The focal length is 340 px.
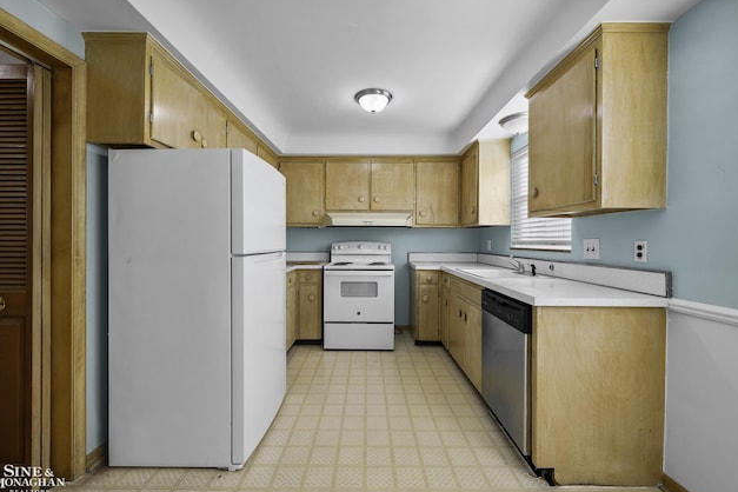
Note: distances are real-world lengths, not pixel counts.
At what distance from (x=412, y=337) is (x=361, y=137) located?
2.46m

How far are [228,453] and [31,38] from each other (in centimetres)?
208

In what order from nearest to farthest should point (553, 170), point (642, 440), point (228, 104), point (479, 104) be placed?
point (642, 440)
point (553, 170)
point (228, 104)
point (479, 104)

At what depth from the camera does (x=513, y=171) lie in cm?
349

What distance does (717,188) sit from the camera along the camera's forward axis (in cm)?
142

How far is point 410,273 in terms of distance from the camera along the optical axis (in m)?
4.36

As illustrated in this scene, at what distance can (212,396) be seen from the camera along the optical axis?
172 centimetres

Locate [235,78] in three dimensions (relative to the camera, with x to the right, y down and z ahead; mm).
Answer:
(-1005, -1267, 2582)

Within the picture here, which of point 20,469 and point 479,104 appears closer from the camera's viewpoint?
point 20,469

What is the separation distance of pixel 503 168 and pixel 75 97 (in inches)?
132

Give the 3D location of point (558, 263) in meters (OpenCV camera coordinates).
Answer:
(1.38, 0.12, 2.51)

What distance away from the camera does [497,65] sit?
239 cm

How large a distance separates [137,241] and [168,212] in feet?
0.73

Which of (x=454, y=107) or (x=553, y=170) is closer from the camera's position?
(x=553, y=170)

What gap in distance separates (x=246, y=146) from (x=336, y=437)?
8.10 ft

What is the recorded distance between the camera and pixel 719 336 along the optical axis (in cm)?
139

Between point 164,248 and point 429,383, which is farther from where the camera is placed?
point 429,383

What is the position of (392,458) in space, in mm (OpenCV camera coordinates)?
(128, 1157, 1873)

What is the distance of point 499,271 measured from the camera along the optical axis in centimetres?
318

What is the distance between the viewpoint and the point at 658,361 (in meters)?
1.63

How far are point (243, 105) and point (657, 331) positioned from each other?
9.99 ft

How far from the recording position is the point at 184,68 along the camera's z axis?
2039mm

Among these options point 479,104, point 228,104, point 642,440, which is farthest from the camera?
point 479,104
